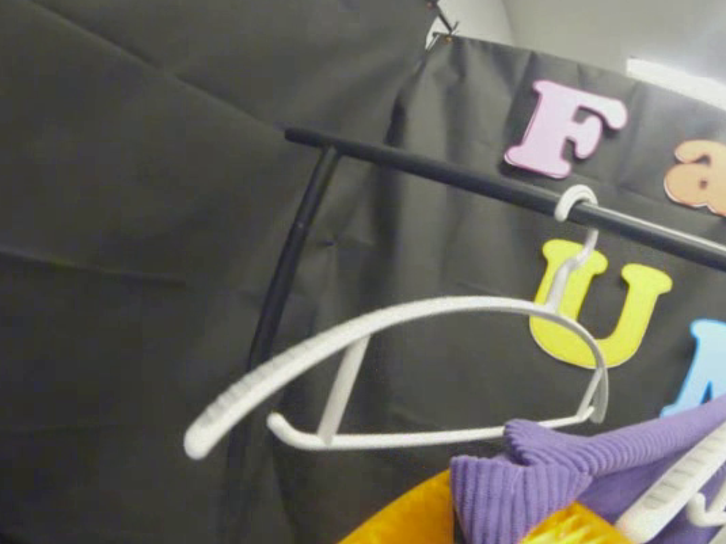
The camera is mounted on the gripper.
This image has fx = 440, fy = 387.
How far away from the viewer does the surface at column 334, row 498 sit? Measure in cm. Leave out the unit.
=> 92.2
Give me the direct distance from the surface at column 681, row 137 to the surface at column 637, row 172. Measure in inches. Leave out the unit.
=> 8.3
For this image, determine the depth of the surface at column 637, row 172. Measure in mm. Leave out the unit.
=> 944
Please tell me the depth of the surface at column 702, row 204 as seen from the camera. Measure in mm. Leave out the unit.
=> 852
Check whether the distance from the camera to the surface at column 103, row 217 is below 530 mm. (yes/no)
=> no
